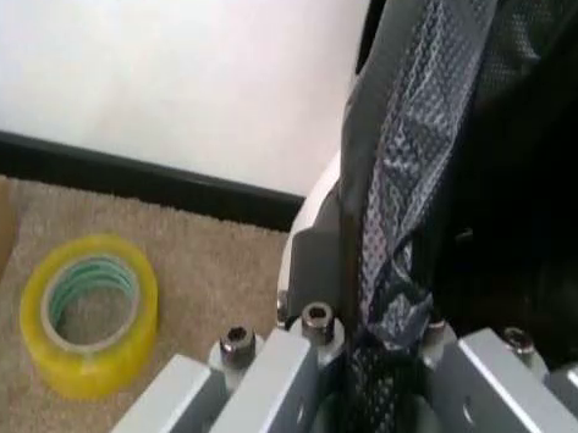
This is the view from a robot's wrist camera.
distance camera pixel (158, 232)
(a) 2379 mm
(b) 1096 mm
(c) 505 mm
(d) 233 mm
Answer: c
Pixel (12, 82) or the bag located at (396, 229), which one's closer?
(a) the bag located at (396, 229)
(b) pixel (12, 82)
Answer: a
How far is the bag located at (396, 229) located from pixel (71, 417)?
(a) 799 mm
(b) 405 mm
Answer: b
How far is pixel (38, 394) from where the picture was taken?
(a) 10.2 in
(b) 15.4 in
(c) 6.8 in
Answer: b
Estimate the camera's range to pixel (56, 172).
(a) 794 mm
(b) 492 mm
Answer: b
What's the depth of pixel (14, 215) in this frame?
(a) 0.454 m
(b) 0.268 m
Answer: a
